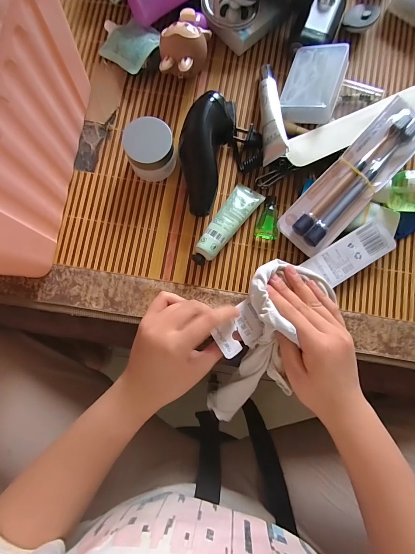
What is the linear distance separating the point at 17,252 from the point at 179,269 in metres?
0.16

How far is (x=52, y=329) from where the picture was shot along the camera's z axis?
1.106 ft

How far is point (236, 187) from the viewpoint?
347mm

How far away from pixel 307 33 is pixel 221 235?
267mm

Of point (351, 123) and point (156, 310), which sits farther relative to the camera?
point (351, 123)

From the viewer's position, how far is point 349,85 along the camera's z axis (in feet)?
1.21

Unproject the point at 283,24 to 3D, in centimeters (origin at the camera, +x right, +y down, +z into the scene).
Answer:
(9.9, -32.7, 37.4)

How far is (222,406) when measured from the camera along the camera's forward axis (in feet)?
1.10

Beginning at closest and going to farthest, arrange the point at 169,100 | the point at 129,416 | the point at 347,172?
the point at 129,416 → the point at 347,172 → the point at 169,100

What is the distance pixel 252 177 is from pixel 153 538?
1.189ft

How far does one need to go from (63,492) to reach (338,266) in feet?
1.19

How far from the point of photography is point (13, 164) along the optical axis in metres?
0.24

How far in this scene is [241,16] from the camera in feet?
1.15

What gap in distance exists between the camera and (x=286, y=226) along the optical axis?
0.33 m

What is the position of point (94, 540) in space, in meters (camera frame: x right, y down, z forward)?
(-0.090, 0.210, 0.231)

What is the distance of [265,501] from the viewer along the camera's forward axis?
373mm

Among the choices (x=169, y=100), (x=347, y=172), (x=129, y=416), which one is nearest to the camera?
(x=129, y=416)

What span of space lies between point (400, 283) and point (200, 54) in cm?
35.3

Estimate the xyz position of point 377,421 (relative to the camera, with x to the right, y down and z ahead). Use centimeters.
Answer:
(17.2, 14.5, 29.2)

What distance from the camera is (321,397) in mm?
276

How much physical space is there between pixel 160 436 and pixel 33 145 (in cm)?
43.9

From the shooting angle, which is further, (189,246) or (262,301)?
(189,246)
